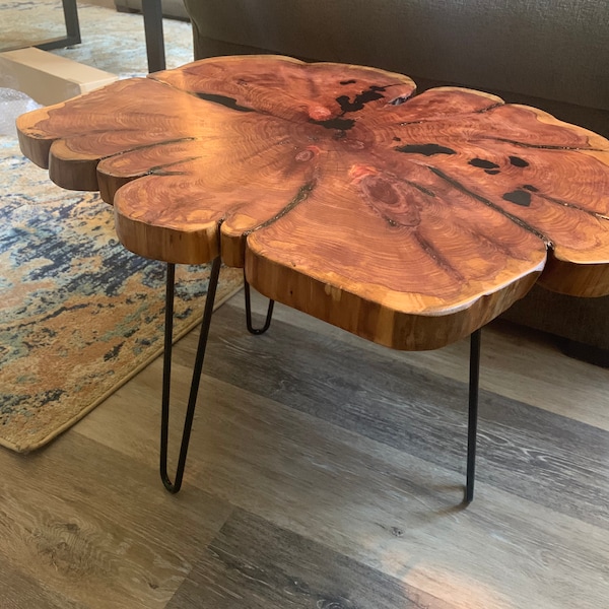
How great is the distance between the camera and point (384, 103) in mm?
1005

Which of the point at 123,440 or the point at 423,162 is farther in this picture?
the point at 123,440

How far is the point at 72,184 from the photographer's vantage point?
2.62 ft

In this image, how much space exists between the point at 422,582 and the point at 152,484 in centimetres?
45

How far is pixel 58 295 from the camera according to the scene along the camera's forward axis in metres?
1.39

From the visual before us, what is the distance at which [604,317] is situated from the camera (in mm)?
1224

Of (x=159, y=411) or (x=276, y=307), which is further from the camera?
(x=276, y=307)

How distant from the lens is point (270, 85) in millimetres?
1040

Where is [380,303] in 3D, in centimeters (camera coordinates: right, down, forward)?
(7, 0, 57)

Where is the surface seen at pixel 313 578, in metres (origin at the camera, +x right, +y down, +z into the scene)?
(0.01, 0.40, 0.88)

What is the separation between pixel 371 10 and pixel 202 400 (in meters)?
0.85

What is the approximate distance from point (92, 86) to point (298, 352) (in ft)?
4.64

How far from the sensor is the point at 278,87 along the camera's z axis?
1.04 m

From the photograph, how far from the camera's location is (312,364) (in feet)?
4.17

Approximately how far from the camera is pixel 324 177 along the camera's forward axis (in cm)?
77

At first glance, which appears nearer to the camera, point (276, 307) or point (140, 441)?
point (140, 441)

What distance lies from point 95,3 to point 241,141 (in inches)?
143

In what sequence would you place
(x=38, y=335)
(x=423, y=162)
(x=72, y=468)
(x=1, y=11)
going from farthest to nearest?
(x=1, y=11) → (x=38, y=335) → (x=72, y=468) → (x=423, y=162)

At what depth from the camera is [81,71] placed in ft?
7.34

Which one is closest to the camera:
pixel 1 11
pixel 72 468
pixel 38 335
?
pixel 72 468

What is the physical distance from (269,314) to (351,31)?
62cm

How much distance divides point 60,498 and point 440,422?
68 centimetres

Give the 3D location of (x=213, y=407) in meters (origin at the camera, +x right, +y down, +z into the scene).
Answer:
(-0.17, 0.20, 1.16)
